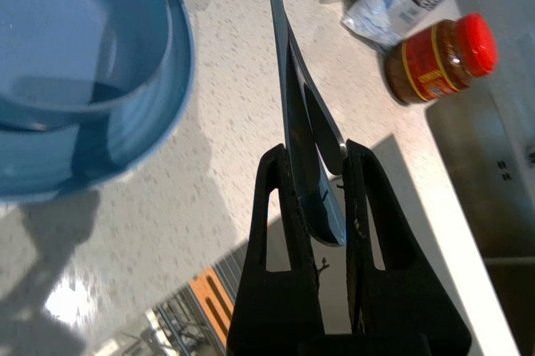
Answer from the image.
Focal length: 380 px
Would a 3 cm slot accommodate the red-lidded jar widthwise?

No

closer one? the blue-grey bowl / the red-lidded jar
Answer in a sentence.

Of the blue-grey bowl and the red-lidded jar, the camera is closer to the blue-grey bowl.

